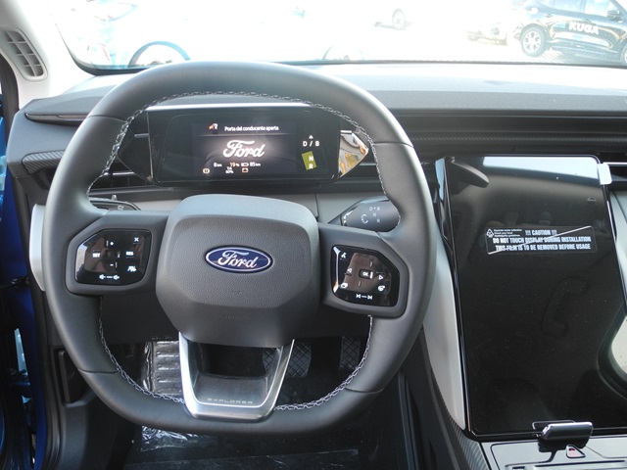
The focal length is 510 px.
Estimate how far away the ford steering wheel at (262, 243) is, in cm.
48.9
